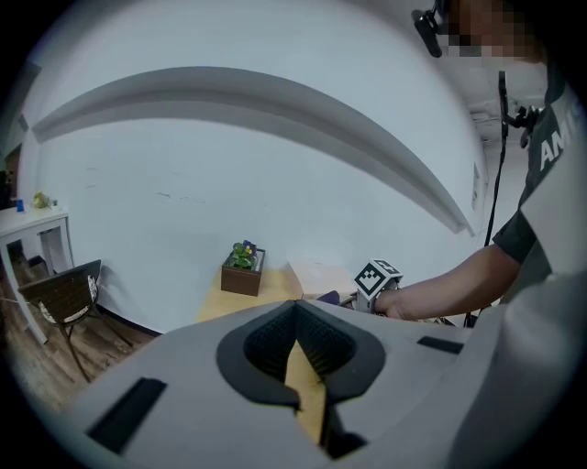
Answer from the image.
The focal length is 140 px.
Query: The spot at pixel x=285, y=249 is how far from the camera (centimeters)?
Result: 63.3 centimeters
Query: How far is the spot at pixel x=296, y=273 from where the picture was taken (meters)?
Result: 0.526 meters
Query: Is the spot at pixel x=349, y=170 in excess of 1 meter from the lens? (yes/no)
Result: no
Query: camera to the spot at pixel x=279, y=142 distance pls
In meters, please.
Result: 0.503 meters
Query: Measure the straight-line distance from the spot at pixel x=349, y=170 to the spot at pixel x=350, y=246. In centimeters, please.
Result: 38.8 centimeters
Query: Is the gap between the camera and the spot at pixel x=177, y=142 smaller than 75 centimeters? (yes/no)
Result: yes
